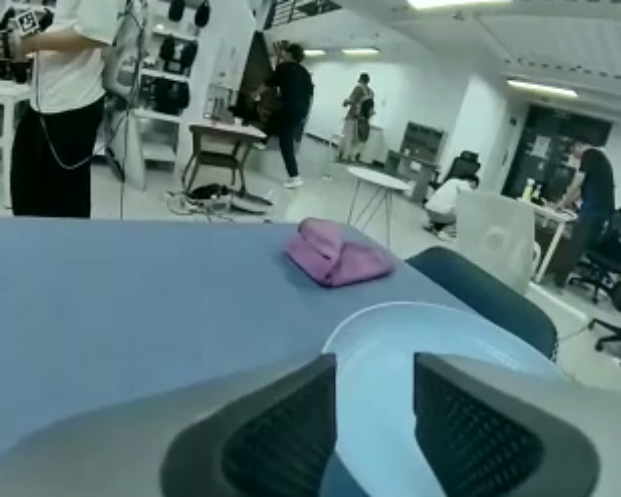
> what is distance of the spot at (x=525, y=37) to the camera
2.42 m
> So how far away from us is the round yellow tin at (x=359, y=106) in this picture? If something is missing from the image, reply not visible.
not visible
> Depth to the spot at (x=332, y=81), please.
4.81 m
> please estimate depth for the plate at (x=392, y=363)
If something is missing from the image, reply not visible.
0.28 m
